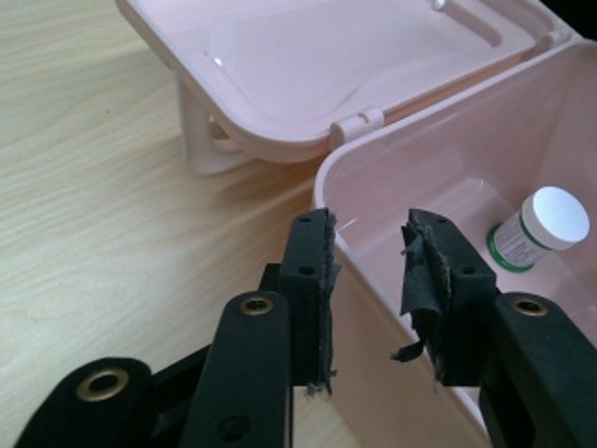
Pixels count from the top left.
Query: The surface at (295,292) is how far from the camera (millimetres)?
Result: Roughly 78 millimetres.
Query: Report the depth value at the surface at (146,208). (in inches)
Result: Looks like 10.1 inches.
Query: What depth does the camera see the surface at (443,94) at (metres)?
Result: Its depth is about 0.193 metres.
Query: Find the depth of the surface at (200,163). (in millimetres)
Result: The depth is 242 millimetres.
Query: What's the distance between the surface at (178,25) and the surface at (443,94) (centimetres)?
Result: ~13.1 centimetres
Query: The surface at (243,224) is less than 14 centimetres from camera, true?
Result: No.
